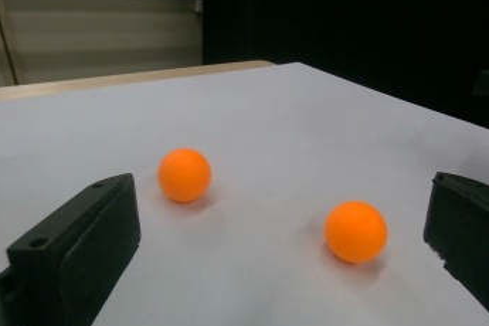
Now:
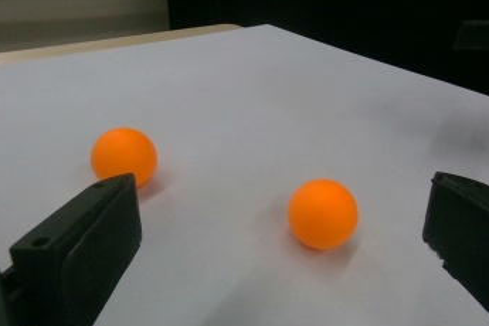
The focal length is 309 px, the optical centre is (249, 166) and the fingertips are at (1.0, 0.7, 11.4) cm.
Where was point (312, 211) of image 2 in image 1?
[347, 227]
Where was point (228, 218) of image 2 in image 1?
[270, 232]
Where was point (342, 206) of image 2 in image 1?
[373, 225]
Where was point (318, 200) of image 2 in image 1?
[351, 218]
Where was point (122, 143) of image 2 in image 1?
[183, 163]
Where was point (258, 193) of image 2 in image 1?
[296, 212]
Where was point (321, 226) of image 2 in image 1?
[355, 240]
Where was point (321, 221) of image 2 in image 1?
[355, 236]
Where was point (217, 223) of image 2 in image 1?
[260, 235]
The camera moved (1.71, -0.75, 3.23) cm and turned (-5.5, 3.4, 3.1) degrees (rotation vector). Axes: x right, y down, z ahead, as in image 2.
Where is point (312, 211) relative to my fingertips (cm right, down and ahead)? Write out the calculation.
Match in image 1: (347, 227)
Lens distortion: small
Without the rotation = (347, 227) rotated by (5.5, -3.4, -3.1) degrees = (328, 191)
Disparity in y = 191 - 211 = -20 px
Pixels from centre = 191 - 166 = 25 px
Depth = (focal length * move down - pixels from centre * move ahead) / disparity = (309 * (-0.75) - 25 * 3.23) / (-20) = (-231.75 - 80.75) / (-20) = -312.5 / (-20) = 15.6 cm
Right of the camera = (x - centre x) * depth / focal length = (312 - 249) * 15.6 / 309 = 3.2 cm
Down from the camera = (y - centre y) * depth / focal length = (211 - 166) * 15.6 / 309 = 2.3 cm
Offset = (right, down, depth) - fingertips = (3.2, 2.3, 15.6) - (1.0, 0.7, 11.4) = (2.2, 1.6, 4.2) cm
Between the fingers? no
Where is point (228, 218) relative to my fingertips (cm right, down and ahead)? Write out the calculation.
Match in image 1: (270, 232)
Lens distortion: small
Without the rotation = (270, 232) rotated by (5.5, -3.4, -3.1) degrees = (254, 201)
Disparity in x = 254 - 228 = 26 px
Pixels from centre = 254 - 249 = 5 px
Depth = (focal length * move right - pixels from centre * move ahead) / disparity = (309 * 1.71 - 5 * 3.23) / 26 = (528.39 - 16.15) / 26 = 512.24 / 26 = 19.7 cm
Right of the camera = (x - centre x) * depth / focal length = (228 - 249) * 19.7 / 309 = -1.3 cm
Down from the camera = (y - centre y) * depth / focal length = (218 - 166) * 19.7 / 309 = 3.3 cm
Offset = (right, down, depth) - fingertips = (-1.3, 3.3, 19.7) - (1.0, 0.7, 11.4) = (-2.3, 2.6, 8.3) cm
Between the fingers? no
